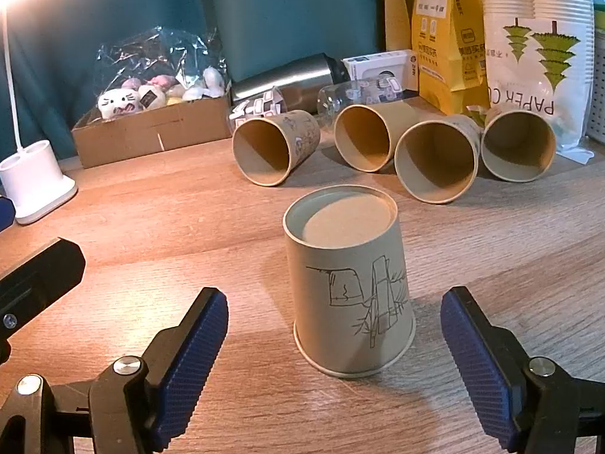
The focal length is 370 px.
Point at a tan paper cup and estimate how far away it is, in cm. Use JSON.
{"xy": [349, 281], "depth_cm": 15.5}
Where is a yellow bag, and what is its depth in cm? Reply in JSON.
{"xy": [439, 22], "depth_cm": 43.7}
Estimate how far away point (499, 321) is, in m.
0.196
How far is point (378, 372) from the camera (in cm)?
18.0
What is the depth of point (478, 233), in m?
0.269
